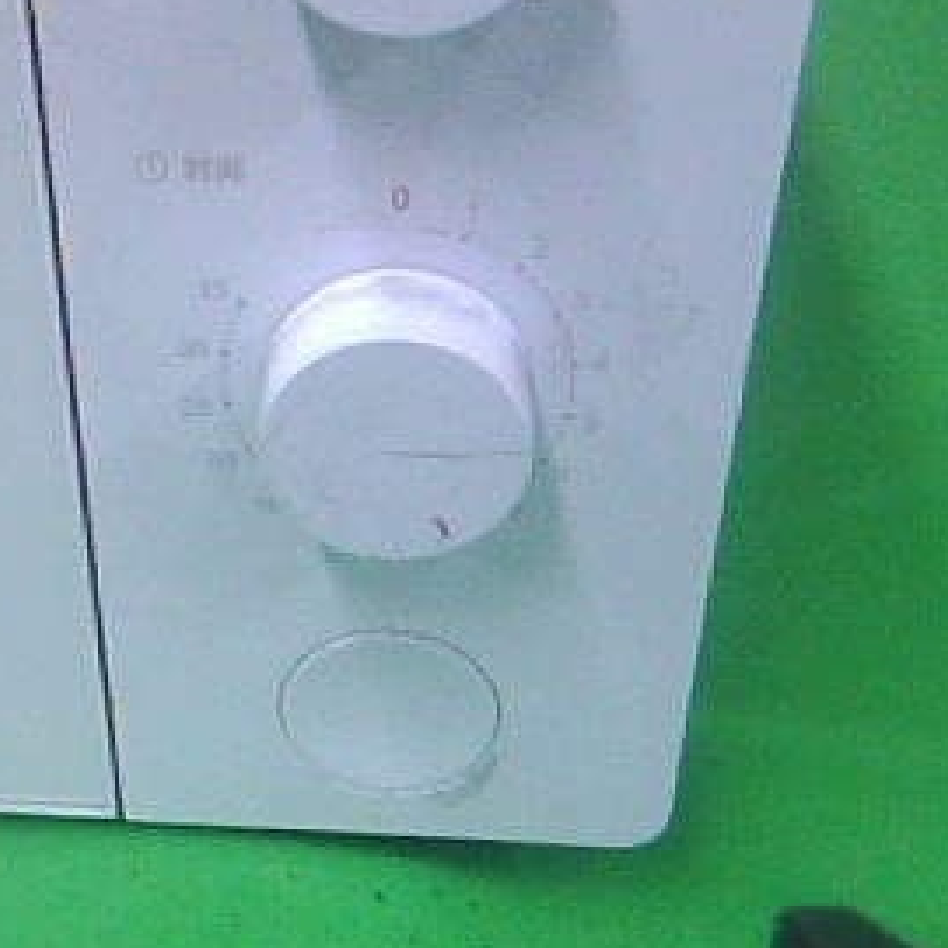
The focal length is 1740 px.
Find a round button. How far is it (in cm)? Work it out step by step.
Location: (390, 711)
Opposite edges: (281, 713), (498, 713)
Apparent size = 498 - 281 = 217 px
True size ≈ 3.5 cm
Depth = focal length · true size / apparent size = 1740 · 3.5 / 217 = 28.1 cm
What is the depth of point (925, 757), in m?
0.339
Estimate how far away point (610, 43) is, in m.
0.209
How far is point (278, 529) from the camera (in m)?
0.260
